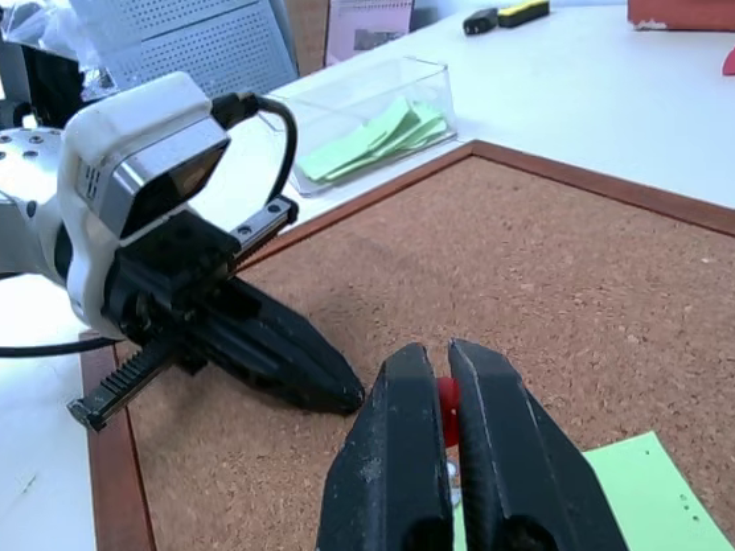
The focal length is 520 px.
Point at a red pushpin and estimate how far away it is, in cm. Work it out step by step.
Position in the image: (450, 395)
Opposite edges: (447, 377), (454, 444)
Span in pixels = √((454 - 447)² + (444 - 377)²) = 67 px
Actual span ≈ 1.1 cm
Depth = focal length × actual span / span in pixels = 520 × 1.1 / 67 = 8.5 cm
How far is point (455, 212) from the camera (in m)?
0.31
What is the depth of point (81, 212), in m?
0.18
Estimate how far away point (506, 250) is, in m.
0.26
